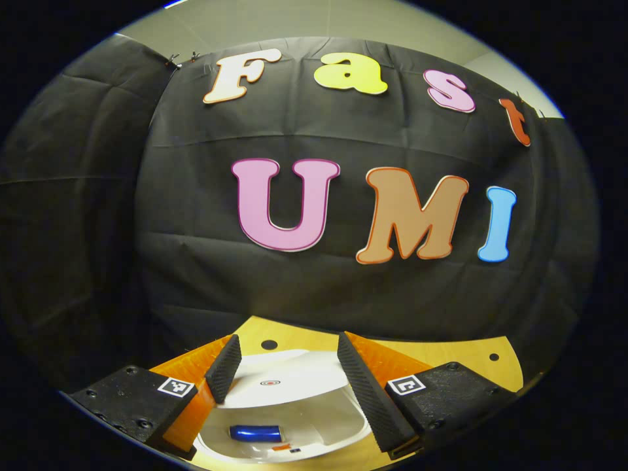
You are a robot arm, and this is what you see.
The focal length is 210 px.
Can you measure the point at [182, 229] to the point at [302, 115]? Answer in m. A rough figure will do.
Around 0.59 m.

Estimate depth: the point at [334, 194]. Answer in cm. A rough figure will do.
Roughly 54 cm from the viewpoint.

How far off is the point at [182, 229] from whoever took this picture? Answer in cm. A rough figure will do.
Around 63 cm.

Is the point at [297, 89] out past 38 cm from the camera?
Yes.

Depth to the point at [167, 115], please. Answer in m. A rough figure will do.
I'd estimate 0.52 m.

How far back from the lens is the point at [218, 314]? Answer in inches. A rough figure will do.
28 in.

